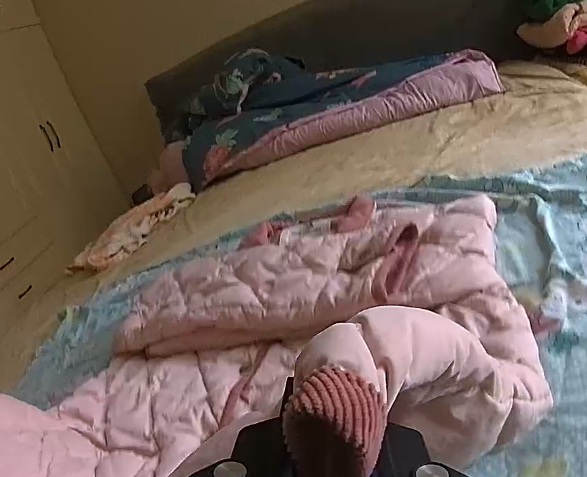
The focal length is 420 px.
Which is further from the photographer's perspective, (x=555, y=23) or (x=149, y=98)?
(x=149, y=98)

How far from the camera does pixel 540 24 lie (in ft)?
4.581

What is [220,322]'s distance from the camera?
0.449 meters

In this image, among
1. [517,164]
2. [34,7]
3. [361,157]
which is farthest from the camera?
[34,7]

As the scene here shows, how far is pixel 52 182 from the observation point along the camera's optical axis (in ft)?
8.010

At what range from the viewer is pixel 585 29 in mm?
1142

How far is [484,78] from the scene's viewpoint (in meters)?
1.168

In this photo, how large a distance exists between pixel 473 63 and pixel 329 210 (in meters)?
0.902

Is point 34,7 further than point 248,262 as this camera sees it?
Yes

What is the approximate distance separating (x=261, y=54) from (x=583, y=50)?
128.9 centimetres

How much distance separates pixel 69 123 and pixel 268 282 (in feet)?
9.394

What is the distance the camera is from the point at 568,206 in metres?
0.459

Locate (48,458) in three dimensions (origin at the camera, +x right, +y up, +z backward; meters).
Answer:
(-0.241, -0.198, -0.310)

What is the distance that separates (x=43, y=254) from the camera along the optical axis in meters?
2.276

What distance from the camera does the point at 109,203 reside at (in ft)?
9.458

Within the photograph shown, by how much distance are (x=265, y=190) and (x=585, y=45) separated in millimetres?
1305

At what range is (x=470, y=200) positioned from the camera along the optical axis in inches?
19.15

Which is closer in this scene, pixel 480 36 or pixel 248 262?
pixel 248 262

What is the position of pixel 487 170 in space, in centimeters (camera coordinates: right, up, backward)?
(34.1, 12.9, -68.5)

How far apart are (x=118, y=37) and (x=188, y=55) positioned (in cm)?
58.3

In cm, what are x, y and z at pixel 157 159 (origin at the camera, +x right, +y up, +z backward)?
(-94.0, 55.8, -276.6)

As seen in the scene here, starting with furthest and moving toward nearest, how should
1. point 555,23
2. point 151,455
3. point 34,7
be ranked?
point 34,7, point 555,23, point 151,455

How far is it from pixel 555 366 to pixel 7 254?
2586mm
